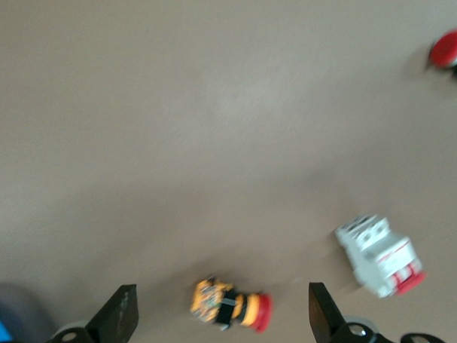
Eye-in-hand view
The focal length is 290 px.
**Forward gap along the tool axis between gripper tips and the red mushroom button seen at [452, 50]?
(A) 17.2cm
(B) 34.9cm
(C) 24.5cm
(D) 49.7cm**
A

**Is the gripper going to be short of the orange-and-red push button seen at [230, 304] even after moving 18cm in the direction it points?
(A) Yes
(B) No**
B

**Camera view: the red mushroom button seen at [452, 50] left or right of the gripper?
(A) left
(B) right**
B

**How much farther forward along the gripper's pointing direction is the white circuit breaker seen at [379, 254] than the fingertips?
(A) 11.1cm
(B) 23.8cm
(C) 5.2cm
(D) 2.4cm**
A

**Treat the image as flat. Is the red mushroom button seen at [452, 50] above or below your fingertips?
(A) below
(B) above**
B

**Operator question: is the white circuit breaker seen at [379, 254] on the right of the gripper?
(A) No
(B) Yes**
B

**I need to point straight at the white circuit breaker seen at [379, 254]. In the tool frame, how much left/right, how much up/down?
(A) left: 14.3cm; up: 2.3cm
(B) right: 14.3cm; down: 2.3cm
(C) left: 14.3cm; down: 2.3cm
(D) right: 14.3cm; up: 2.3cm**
B

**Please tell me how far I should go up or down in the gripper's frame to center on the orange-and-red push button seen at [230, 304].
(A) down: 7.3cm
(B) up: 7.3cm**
A

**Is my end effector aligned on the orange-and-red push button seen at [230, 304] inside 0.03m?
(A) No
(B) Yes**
A

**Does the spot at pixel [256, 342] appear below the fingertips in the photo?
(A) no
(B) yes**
B

